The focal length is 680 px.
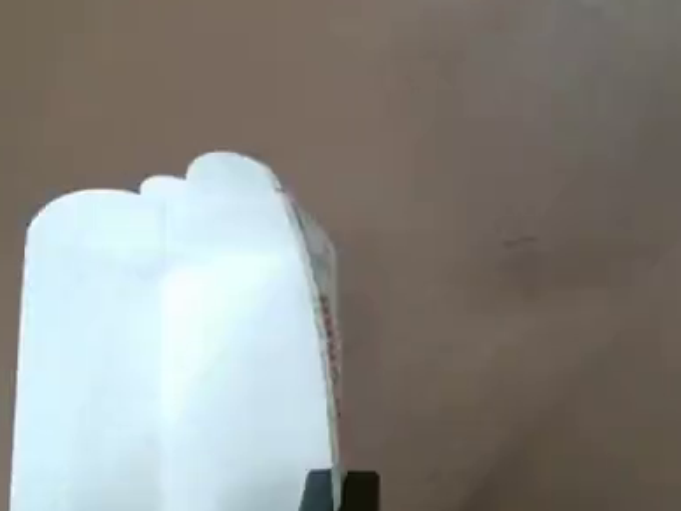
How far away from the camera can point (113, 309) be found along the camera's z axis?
20.0 cm

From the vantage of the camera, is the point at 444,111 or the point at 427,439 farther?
the point at 427,439

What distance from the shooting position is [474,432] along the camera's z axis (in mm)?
342

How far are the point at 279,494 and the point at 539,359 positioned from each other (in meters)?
0.19

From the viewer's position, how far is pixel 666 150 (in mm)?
301

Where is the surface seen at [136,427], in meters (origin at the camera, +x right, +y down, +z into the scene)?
(-0.058, 0.049, 0.196)

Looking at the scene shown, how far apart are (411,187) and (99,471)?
19.8 centimetres

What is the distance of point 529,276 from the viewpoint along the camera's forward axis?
0.33 m

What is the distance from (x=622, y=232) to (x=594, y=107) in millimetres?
60

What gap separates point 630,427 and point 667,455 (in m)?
0.02

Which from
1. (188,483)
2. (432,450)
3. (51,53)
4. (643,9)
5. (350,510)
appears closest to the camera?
(350,510)

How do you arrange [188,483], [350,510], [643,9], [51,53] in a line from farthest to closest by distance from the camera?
[51,53] → [643,9] → [188,483] → [350,510]

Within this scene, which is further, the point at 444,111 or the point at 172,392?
the point at 444,111

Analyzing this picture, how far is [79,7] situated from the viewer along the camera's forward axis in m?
0.37

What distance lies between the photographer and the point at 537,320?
1.071ft

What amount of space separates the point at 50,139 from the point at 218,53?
110 millimetres

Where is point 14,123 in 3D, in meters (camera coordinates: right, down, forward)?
(-0.181, -0.073, 0.390)

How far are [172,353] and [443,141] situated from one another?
183 millimetres

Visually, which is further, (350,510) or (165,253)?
(165,253)

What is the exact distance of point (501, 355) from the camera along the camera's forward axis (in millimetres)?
333

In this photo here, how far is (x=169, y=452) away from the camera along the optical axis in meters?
0.19

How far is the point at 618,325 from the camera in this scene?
316 millimetres

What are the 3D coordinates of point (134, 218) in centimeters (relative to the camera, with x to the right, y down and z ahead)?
(-6.0, -1.1, 20.1)
